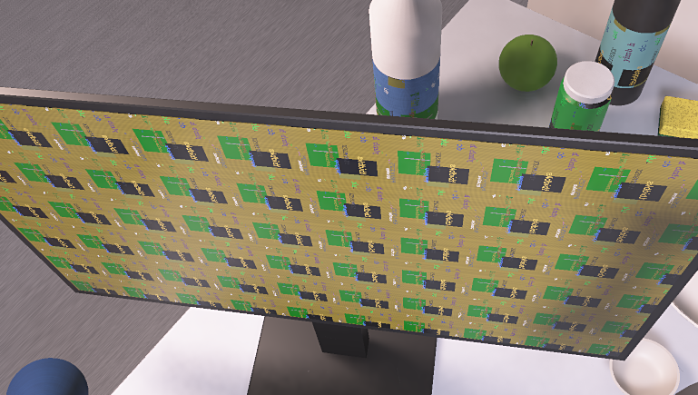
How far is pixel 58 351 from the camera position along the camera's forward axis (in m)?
1.89

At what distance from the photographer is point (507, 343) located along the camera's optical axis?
0.73 meters

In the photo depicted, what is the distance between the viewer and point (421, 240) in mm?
557

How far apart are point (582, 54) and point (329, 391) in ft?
2.09

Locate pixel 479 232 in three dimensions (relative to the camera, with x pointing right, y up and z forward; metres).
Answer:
(0.097, -0.026, 0.533)

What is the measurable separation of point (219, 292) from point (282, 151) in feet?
0.97

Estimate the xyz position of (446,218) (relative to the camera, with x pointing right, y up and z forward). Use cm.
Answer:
(7.1, -1.5, 52.2)

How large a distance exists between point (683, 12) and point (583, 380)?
73.9cm

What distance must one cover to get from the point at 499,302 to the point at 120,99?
36.9cm

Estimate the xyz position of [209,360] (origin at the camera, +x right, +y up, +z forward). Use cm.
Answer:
(-17.6, -20.6, 89.7)

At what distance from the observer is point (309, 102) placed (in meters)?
2.25

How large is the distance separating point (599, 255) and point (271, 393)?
0.47 meters

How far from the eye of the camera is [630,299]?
591 mm

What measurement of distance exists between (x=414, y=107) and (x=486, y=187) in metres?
0.49

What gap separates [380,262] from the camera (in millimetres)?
605

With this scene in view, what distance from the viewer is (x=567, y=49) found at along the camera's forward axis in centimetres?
110.5

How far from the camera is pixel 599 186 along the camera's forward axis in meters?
0.46

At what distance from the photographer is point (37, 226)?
0.65 m
